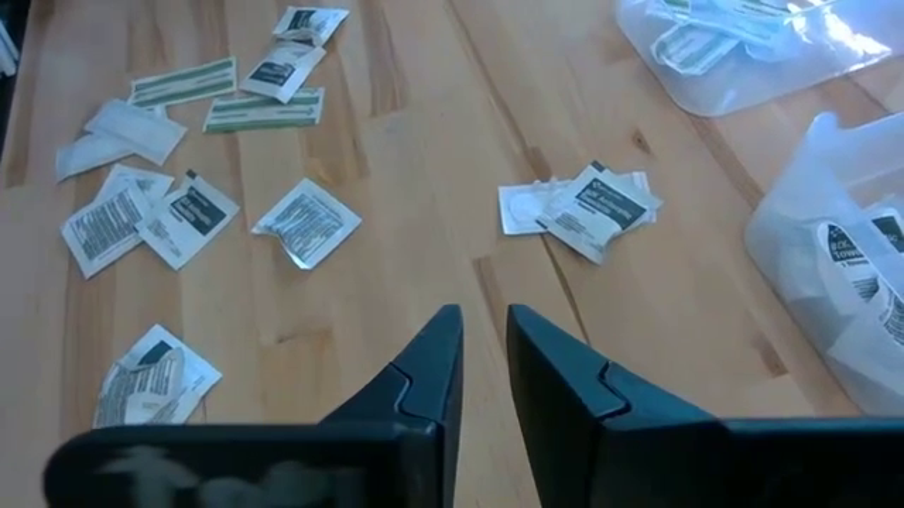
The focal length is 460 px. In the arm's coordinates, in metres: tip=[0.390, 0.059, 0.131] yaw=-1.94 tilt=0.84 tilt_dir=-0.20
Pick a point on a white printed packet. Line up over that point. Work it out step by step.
White printed packet: pixel (312, 223)
Going straight down, the gripper lands at: (519, 409)
Gap right in the image ≈ -0.122 m
Gap up in the image ≈ 0.113 m
Image right, in the arm's axes = (cos(yaw), sin(yaw)) = (cos(-1.94), sin(-1.94)) = (-0.361, -0.933)
Image up, in the arm's axes = (-sin(yaw), cos(yaw)) = (0.933, -0.361)
Move = gap right × image right + gap up × image up = -0.122 × (-0.361, -0.933) + 0.113 × (0.933, -0.361) = (0.149, 0.073) m
New position = tip + move = (0.390, 0.059) + (0.149, 0.073) = (0.539, 0.132) m
Length of the move = √(0.149² + 0.073²) = 0.166 m
Lined up before the move (within 0.02 m)? 0.166 ≥ 0.02, so no
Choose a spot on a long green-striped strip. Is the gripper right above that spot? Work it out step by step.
Long green-striped strip: pixel (223, 64)
Going straight down, the gripper lands at: (519, 409)
Gap right in the image ≈ -0.218 m
Gap up in the image ≈ 0.264 m
Image right, in the arm's axes = (cos(yaw), sin(yaw)) = (cos(-1.94), sin(-1.94)) = (-0.361, -0.933)
Image up, in the arm's axes = (-sin(yaw), cos(yaw)) = (0.933, -0.361)
Move = gap right × image right + gap up × image up = -0.218 × (-0.361, -0.933) + 0.264 × (0.933, -0.361) = (0.325, 0.108) m
New position = tip + move = (0.390, 0.059) + (0.325, 0.108) = (0.715, 0.167) m
Length of the move = √(0.325² + 0.108²) = 0.342 m
Lined up (within 0.02 m)? 0.342 ≥ 0.02, so no
